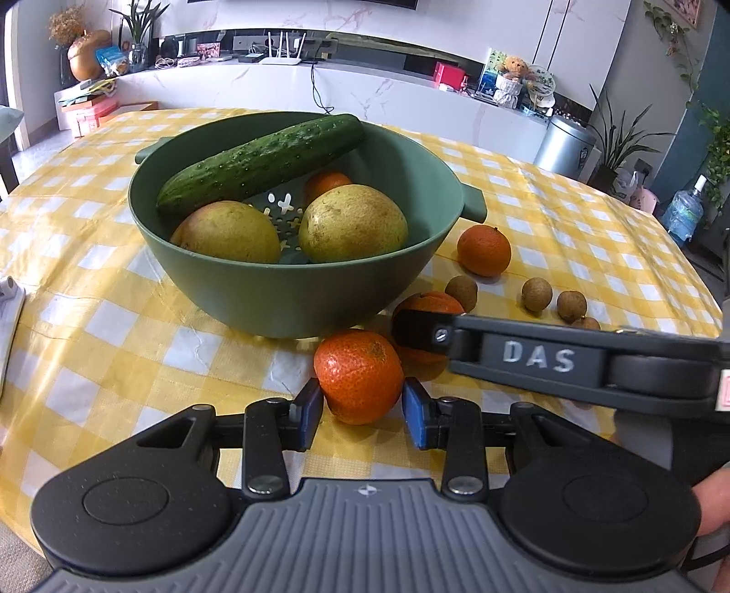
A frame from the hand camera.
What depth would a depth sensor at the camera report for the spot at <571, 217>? About 16.0 inches.
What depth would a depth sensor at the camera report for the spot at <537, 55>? About 52.2 inches.
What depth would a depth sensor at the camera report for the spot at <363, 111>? About 58.3 inches.
